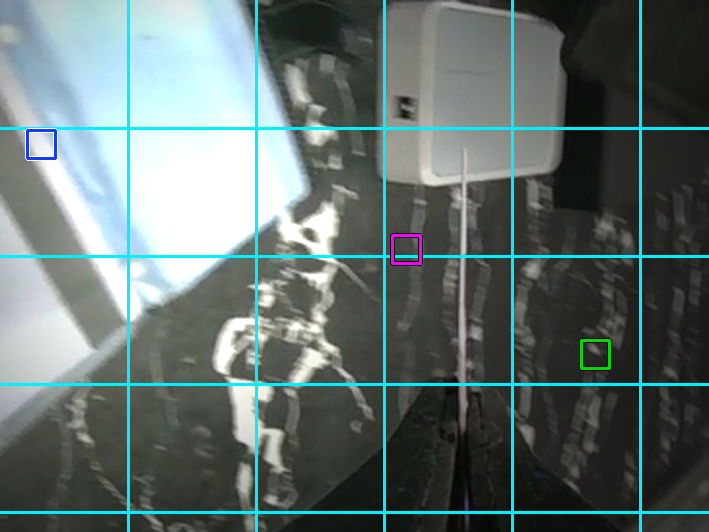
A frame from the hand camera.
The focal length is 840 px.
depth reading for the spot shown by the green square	51.7 centimeters
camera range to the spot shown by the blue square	22.6 centimeters
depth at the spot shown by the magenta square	36.1 centimeters
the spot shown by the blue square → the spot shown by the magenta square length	17.0 centimeters
